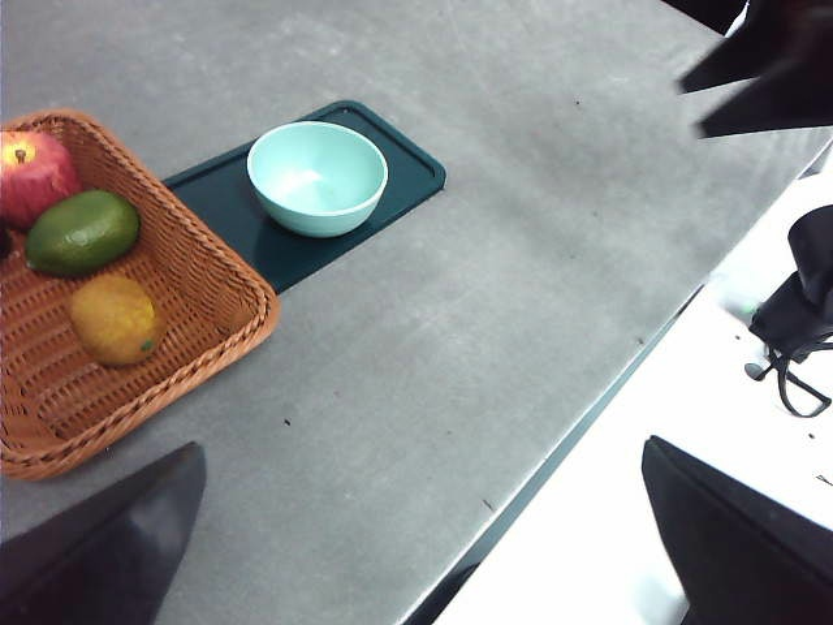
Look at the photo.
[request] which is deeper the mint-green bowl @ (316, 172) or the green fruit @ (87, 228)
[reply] My answer is the mint-green bowl.
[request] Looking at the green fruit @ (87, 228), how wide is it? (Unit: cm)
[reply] 5.4 cm
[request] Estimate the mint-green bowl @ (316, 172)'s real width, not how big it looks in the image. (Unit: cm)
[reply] I'd estimate 12.1 cm.
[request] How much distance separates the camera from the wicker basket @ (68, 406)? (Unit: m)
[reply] Its depth is about 0.408 m.
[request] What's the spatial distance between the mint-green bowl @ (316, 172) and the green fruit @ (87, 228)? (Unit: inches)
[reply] Looks like 8.3 in.
